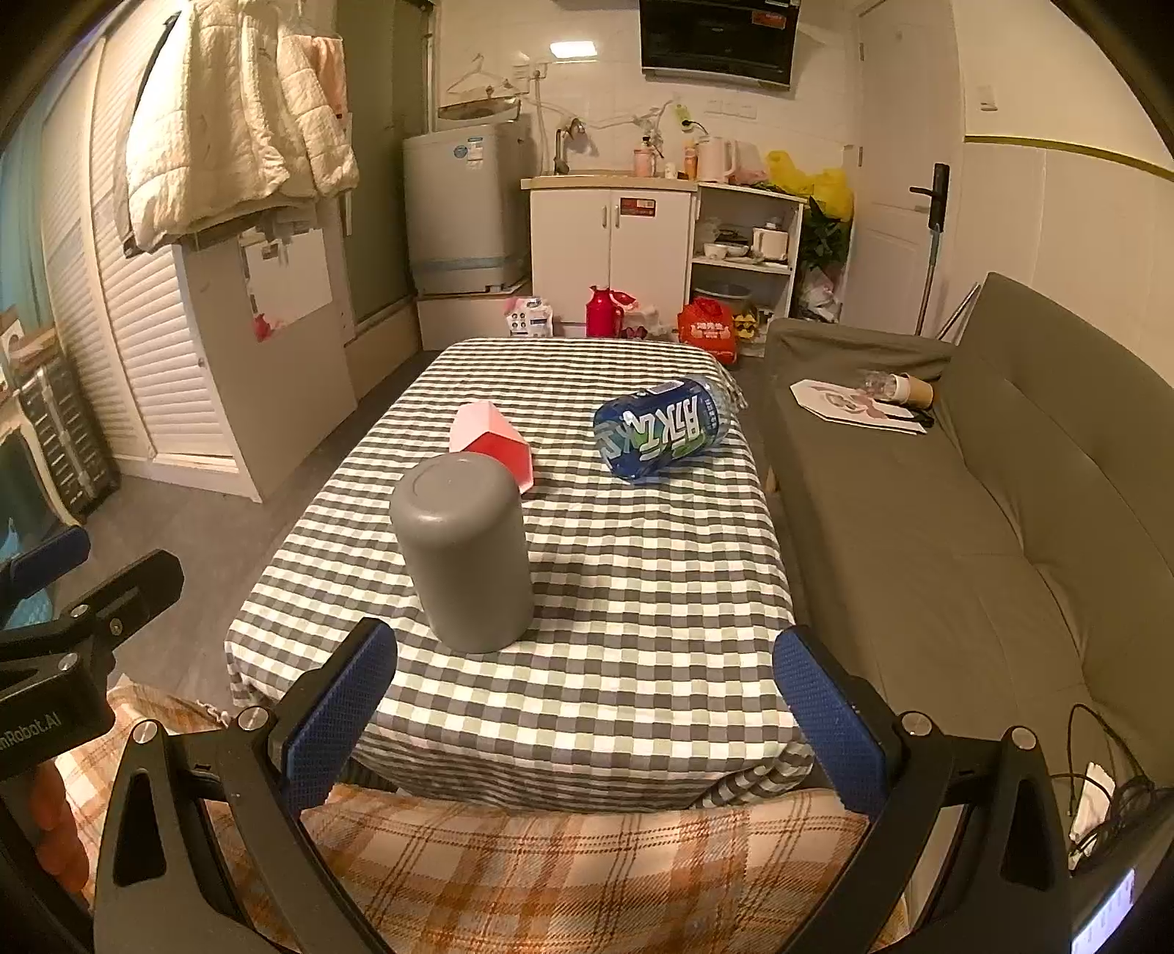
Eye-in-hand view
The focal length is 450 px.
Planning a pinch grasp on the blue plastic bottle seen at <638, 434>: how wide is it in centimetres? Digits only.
6.4
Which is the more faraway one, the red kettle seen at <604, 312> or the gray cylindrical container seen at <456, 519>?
red kettle
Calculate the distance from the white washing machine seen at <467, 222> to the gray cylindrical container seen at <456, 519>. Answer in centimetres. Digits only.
194.4
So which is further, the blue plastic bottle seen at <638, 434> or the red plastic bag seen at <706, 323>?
red plastic bag
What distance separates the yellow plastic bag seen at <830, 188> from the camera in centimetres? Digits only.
150.2
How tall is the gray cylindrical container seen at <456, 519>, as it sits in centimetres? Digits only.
10.1
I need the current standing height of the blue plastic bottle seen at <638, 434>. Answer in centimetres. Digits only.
6.4
